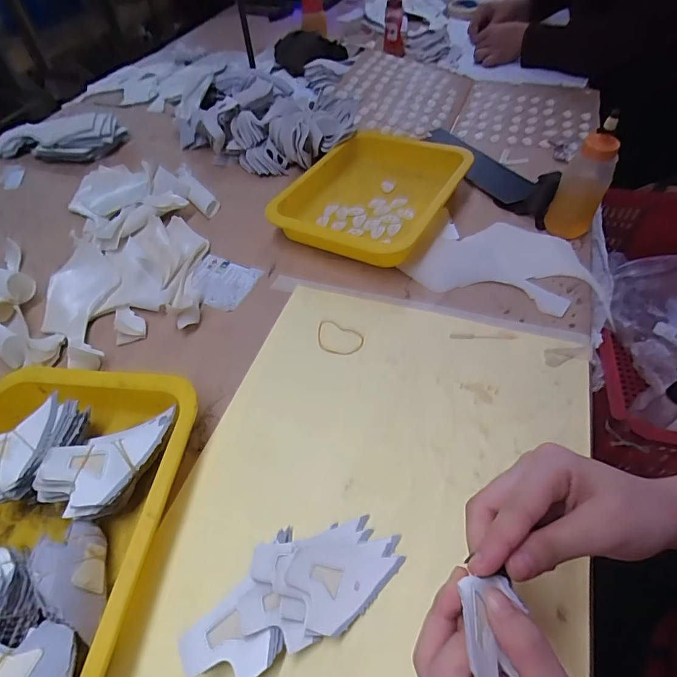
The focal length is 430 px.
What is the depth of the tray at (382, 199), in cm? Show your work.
Edge pixels: (265, 213), (473, 159)
Physical size: about 28.9 cm
Apparent size = sqrt((473 - 265)^2 + (213 - 159)^2) = 215 px
Distance from the camera = focal length * physical size / apparent size = 430 * 28.9 / 215 = 57.8 cm
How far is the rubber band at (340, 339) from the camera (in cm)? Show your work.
Edge pixels: (317, 328), (361, 347)
Physical size: about 5.1 cm
Apparent size = sqrt((361 - 317)^2 + (347 - 328)^2) = 48 px
Distance from the camera = focal length * physical size / apparent size = 430 * 5.1 / 48 = 45.7 cm
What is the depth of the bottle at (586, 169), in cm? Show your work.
Edge pixels: (616, 115), (559, 237)
Physical size: about 15.5 cm
Apparent size = sqrt((616 - 559)^2 + (237 - 115)^2) = 135 px
Distance from the camera = focal length * physical size / apparent size = 430 * 15.5 / 135 = 49.4 cm
